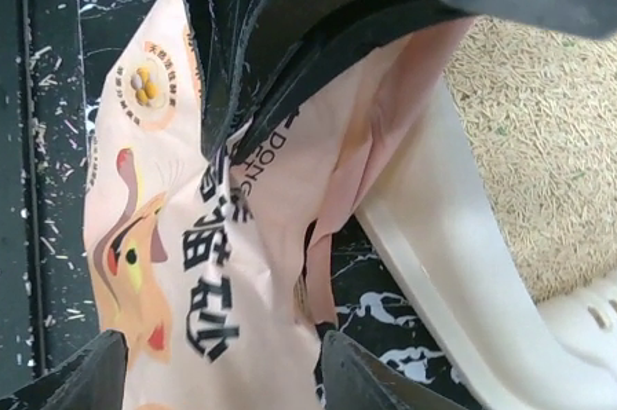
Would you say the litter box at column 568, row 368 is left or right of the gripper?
Right

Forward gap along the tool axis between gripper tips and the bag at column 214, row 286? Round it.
1 inch

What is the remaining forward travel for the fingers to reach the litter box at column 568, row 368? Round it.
2 inches

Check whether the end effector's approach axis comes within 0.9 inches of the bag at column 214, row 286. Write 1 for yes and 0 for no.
1

